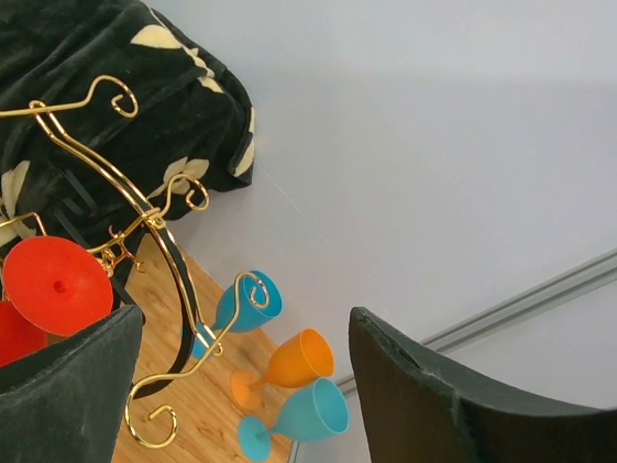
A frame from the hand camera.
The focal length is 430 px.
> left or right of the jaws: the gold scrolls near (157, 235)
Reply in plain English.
Relative to the gripper, the gold scrolls near (157, 235) is on the left.
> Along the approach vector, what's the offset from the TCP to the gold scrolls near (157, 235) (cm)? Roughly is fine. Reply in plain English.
In the pointing direction, the distance still to close between the jaws and the gold scrolls near (157, 235) is 17 cm.
